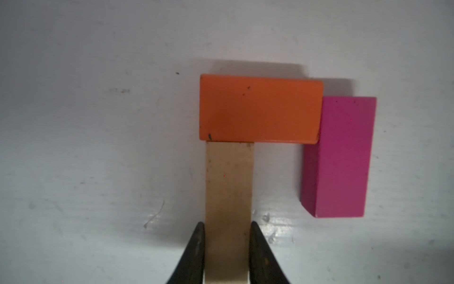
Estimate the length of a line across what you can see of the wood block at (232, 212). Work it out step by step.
Physical span ≈ 2.4 cm
Opposite edges: (205, 212), (251, 213)
Apparent span = √((251 - 205)² + (213 - 212)²) = 46 px
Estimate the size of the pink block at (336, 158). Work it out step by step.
Physical span ≈ 5.9 cm
Opposite edges: (330, 217), (343, 96)
Apparent span = √((343 - 330)² + (217 - 96)²) = 122 px
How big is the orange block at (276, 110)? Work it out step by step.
Physical span ≈ 5.9 cm
Opposite edges: (199, 107), (320, 113)
Apparent span = √((320 - 199)² + (113 - 107)²) = 121 px
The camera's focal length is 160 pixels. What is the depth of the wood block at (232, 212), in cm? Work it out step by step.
Depth = focal length · physical span / apparent span = 160 · 2.4 / 46 = 8.3 cm
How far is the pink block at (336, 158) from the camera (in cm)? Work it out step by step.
Depth = focal length · physical span / apparent span = 160 · 5.9 / 122 = 7.7 cm
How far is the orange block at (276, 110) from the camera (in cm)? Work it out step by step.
Depth = focal length · physical span / apparent span = 160 · 5.9 / 121 = 7.8 cm
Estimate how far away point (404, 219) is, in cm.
10.1
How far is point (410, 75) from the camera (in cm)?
9.0
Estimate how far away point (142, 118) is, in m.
0.09
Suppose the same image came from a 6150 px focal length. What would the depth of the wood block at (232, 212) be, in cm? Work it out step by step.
Depth = focal length · physical span / apparent span = 6150 · 2.4 / 46 = 320.9 cm
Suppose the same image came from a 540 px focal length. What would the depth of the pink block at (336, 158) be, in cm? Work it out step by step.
Depth = focal length · physical span / apparent span = 540 · 5.9 / 122 = 26.1 cm
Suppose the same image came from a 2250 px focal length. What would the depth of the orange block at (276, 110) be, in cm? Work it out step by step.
Depth = focal length · physical span / apparent span = 2250 · 5.9 / 121 = 109.7 cm
